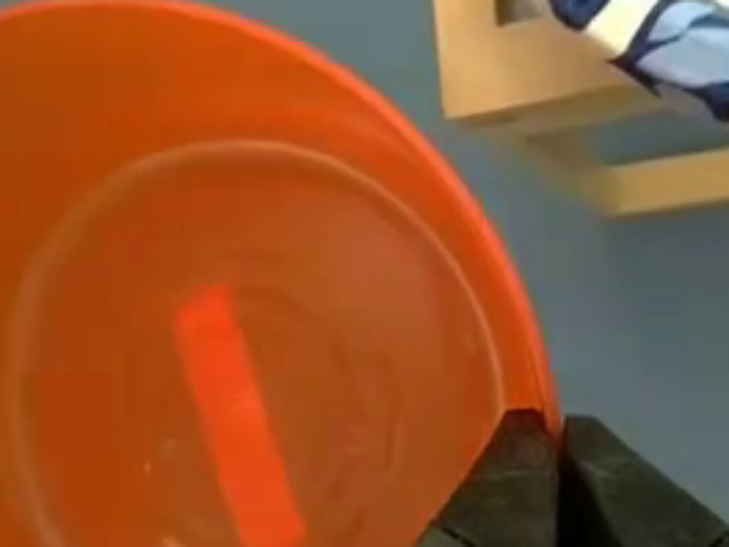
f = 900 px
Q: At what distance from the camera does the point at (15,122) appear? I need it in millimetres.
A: Maybe 137 millimetres.
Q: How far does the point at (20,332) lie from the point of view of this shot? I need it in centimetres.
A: It's about 15.6 centimetres away.
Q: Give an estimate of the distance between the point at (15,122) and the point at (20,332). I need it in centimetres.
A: They're about 3.8 centimetres apart.
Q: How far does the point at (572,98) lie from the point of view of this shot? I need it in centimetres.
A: About 21.0 centimetres.
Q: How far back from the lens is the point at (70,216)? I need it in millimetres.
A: Roughly 152 millimetres from the viewpoint.
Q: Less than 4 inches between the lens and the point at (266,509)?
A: No
